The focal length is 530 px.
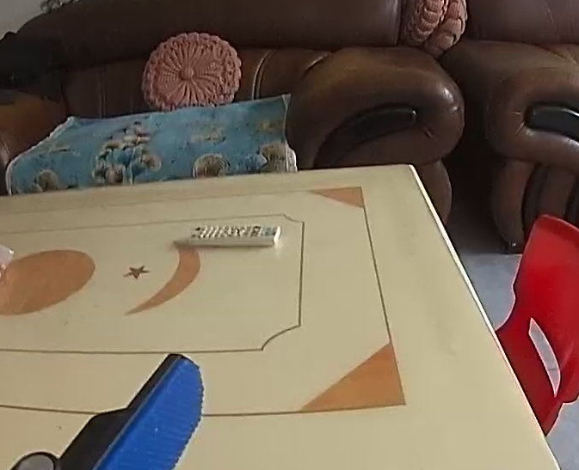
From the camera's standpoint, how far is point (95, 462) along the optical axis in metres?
0.090

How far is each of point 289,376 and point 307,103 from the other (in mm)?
1051

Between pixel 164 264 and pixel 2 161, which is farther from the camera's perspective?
pixel 2 161

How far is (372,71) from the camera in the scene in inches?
54.71

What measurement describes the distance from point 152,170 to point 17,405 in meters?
1.040

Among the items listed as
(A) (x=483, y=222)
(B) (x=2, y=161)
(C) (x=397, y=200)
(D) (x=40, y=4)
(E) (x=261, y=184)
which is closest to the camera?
(C) (x=397, y=200)

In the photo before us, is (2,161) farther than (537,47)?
No

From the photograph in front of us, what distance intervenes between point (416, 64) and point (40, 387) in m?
1.374

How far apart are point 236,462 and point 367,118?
113.3 cm

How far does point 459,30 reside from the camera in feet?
6.117

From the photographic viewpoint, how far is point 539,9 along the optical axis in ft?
5.845

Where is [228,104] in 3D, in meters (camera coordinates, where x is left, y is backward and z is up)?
(0.216, -1.751, 0.435)

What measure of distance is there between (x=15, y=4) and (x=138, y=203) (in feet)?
6.275

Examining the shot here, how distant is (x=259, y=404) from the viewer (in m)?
0.504

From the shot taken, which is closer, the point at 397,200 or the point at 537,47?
the point at 397,200

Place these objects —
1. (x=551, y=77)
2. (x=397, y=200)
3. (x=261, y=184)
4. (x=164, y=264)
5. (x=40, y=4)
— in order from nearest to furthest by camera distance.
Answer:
(x=164, y=264) → (x=397, y=200) → (x=261, y=184) → (x=551, y=77) → (x=40, y=4)

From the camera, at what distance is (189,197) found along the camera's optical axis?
1022 millimetres

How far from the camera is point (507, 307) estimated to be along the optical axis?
4.351ft

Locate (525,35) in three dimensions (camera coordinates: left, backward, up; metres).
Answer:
(-0.895, -1.810, 0.787)

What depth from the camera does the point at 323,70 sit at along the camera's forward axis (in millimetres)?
1629

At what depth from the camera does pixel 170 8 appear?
1.918 m

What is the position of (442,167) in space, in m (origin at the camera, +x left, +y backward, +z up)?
(-0.438, -1.470, 0.196)

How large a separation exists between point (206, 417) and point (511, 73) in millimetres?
1308
